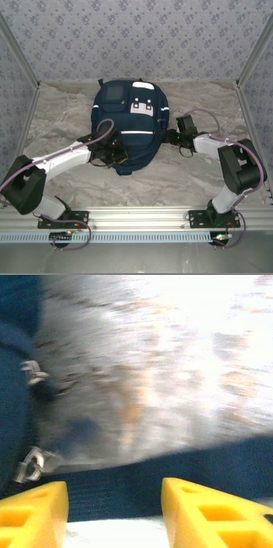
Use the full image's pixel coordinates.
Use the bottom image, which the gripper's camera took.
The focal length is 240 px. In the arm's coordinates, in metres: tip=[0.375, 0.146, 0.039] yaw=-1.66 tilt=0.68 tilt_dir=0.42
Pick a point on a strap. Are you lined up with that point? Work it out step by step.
Strap: pixel (190, 465)
Spot straight below the gripper: (130, 480)
Offset right in the image ≈ 0.027 m
Offset up in the image ≈ 0.008 m
Image right, in the arm's axes = (cos(yaw), sin(yaw)) = (cos(-1.66), sin(-1.66)) = (-0.089, -0.996)
Image up, in the arm's axes = (-sin(yaw), cos(yaw)) = (0.996, -0.089)
Move = offset right × image right + offset up × image up = 0.027 × (-0.089, -0.996) + 0.008 × (0.996, -0.089) = (0.006, -0.028) m
New position = tip + move = (0.375, 0.146) + (0.006, -0.028) = (0.381, 0.118) m
Distance to move = √(0.006² + (-0.028)²) = 0.029 m
Lined up (within 0.02 m)? 0.029 ≥ 0.02, so no
